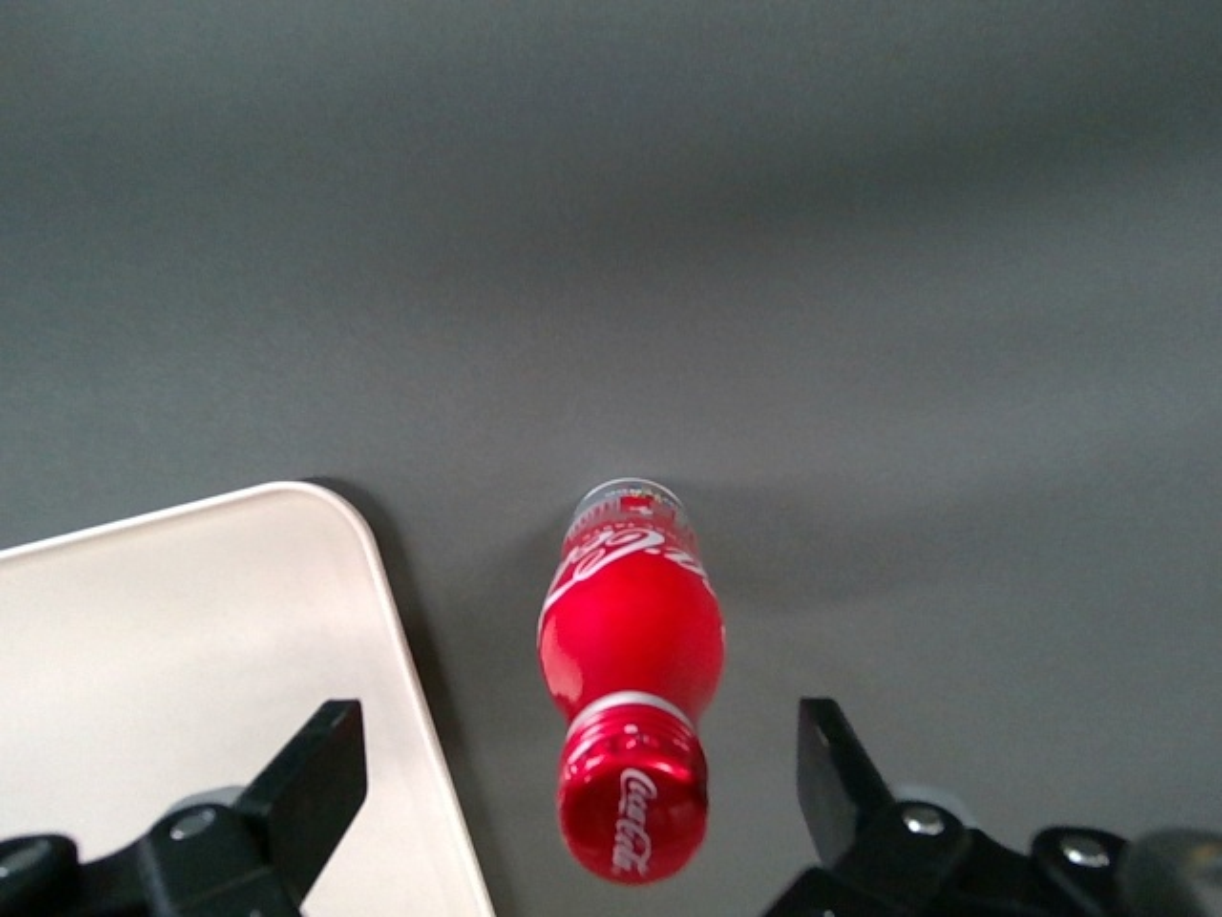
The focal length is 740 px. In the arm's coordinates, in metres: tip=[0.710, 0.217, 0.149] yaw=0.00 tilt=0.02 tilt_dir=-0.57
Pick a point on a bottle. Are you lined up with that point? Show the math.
Bottle: pixel (634, 652)
Going straight down, the gripper lands at: (573, 712)
Gap right in the image ≈ 0.013 m
Gap up in the image ≈ 0.008 m
Image right, in the arm's axes = (cos(yaw), sin(yaw)) = (cos(0.00), sin(0.00)) = (1.000, 0.000)
Image up, in the arm's axes = (-sin(yaw), cos(yaw)) = (0.000, 1.000)
Move = gap right × image right + gap up × image up = 0.013 × (1.000, 0.000) + 0.008 × (0.000, 1.000) = (0.013, 0.008) m
New position = tip + move = (0.710, 0.217) + (0.013, 0.008) = (0.723, 0.225) m
Length of the move = √(0.013² + 0.008²) = 0.015 m
Lined up (within 0.02 m)? 0.015 < 0.02, so yes
